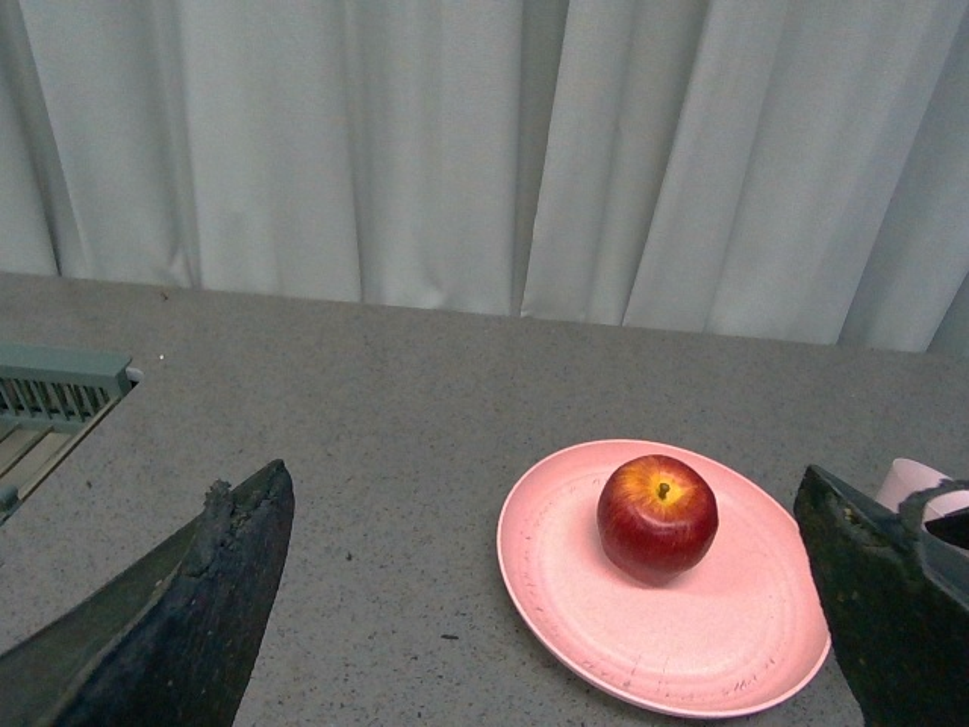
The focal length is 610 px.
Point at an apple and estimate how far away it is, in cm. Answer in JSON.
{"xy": [657, 521], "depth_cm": 38.8}
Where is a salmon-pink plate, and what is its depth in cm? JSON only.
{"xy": [721, 642], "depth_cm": 38.6}
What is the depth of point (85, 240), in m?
0.734
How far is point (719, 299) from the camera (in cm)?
73.0
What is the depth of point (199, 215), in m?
0.714
